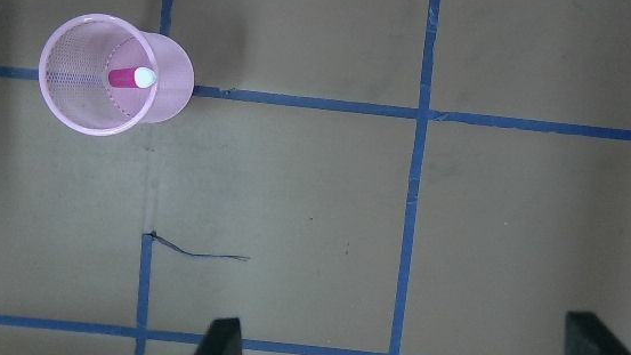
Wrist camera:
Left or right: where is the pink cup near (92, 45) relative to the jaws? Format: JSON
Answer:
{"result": "left"}
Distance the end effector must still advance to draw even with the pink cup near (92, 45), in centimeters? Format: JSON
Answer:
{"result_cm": 28.8}
